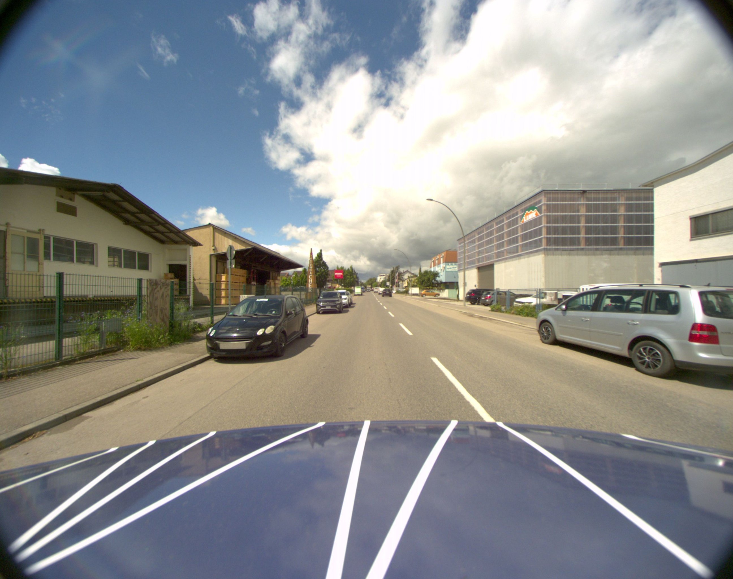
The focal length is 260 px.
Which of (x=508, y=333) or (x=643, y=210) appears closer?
(x=508, y=333)

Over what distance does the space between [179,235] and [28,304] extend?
9.03 metres

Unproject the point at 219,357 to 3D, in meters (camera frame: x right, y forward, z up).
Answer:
(-3.10, 5.37, -1.35)

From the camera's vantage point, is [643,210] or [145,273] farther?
[643,210]

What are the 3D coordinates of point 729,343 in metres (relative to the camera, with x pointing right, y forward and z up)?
(5.34, 3.80, -0.76)

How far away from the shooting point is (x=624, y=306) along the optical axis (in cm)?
535

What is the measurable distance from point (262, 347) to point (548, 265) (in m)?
31.5

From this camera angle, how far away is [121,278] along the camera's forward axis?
1581 centimetres

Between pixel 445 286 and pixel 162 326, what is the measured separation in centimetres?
6848

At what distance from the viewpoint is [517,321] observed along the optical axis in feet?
44.5

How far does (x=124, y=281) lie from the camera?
52.5 ft

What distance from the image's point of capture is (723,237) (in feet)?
48.7

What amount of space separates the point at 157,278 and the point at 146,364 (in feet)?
54.6

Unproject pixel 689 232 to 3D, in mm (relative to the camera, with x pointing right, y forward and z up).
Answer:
(20520, 16441, 3823)

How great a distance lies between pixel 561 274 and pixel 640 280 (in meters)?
8.56

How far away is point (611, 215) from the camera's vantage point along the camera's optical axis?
3332 cm

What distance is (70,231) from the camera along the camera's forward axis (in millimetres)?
13164

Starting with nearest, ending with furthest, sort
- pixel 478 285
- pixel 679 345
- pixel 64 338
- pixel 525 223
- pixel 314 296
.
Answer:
pixel 679 345 → pixel 64 338 → pixel 314 296 → pixel 525 223 → pixel 478 285

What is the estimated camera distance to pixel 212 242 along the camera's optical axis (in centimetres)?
2423

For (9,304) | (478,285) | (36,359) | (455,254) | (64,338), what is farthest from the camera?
(455,254)

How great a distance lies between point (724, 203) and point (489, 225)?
1031 inches

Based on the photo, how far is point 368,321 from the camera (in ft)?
46.7
